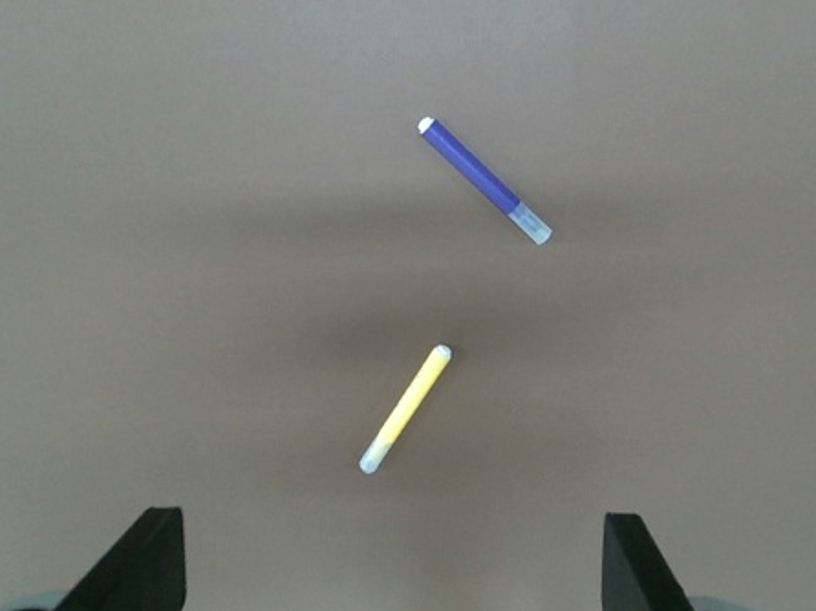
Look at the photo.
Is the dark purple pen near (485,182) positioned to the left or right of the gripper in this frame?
right
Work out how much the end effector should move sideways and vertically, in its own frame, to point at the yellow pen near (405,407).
2.0 centimetres left / 9.8 centimetres down
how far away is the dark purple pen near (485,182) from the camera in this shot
54.2 centimetres
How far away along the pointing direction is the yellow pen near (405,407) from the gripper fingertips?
42.2 centimetres
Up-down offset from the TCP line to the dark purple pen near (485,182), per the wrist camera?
8.8 centimetres up
